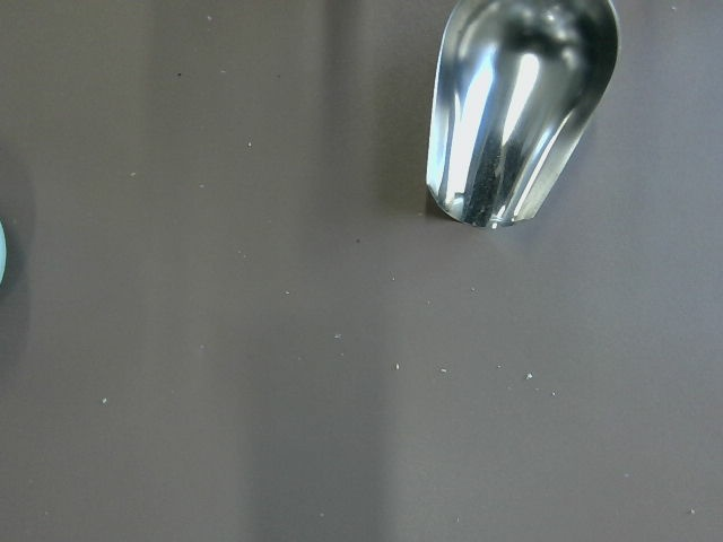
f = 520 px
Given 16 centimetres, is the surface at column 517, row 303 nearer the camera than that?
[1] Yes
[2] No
2
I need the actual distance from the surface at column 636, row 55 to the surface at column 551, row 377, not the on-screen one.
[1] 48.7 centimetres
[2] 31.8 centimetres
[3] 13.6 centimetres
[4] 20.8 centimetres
4
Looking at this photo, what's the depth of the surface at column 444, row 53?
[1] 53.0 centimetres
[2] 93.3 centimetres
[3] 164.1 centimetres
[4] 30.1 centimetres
4
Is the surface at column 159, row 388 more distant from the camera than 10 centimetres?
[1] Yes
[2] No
1
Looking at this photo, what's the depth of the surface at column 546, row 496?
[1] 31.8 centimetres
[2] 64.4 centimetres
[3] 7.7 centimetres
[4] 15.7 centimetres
1
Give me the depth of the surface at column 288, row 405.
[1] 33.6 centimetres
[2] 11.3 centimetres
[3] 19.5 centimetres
1
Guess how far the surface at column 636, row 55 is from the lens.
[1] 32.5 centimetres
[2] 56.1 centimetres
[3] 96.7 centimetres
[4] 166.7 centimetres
1
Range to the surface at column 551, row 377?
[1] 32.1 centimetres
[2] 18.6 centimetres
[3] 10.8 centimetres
1
